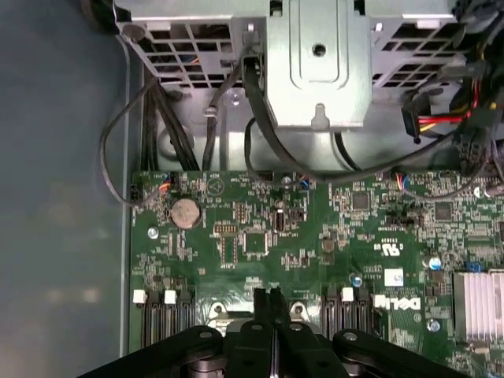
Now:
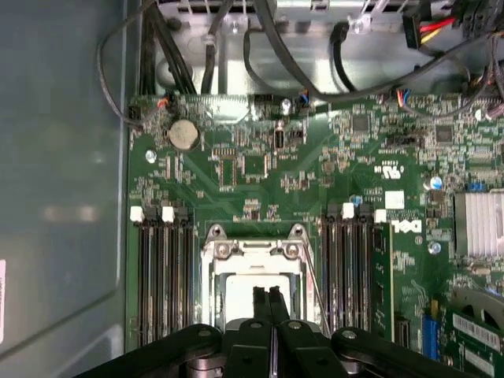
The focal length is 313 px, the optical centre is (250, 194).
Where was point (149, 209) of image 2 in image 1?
[151, 289]
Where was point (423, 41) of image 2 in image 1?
[421, 130]
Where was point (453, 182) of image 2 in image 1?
[452, 259]
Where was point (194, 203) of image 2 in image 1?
[196, 280]
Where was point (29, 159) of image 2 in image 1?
[35, 287]
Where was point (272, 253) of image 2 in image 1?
hidden
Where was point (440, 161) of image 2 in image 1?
[439, 239]
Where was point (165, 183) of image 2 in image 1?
[167, 260]
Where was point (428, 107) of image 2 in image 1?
[428, 184]
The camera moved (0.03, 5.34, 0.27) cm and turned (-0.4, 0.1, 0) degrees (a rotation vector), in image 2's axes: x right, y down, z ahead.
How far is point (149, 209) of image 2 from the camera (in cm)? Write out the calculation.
Match in image 1: (151, 289)
Lens distortion: small
Corrected for the turn = (151, 289) rotated by (0.4, -0.1, 0) degrees = (151, 287)
Parallax in y = 287 - 209 = 78 px
Pixels from centre = 287 - 194 = 93 px
Depth = (focal length × move down - pixels from centre × move ahead) / parallax = (313 × 5.34 - 93 × 0.27) / 78 = (1671.42 - 25.11) / 78 = 1646.31 / 78 = 21.1 cm
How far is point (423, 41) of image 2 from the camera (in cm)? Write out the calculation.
Match in image 1: (421, 130)
Lens distortion: small
Corrected for the turn = (421, 130) rotated by (0.4, -0.1, 0) degrees = (421, 128)
Parallax in y = 128 - 41 = 87 px
Pixels from centre = 128 - 194 = -66 px
Depth = (focal length × move down - pixels from centre × move ahead) / parallax = (313 × 5.34 - (-66) × 0.27) / 87 = (1671.42 - (-17.82)) / 87 = 1689.24 / 87 = 19.4 cm
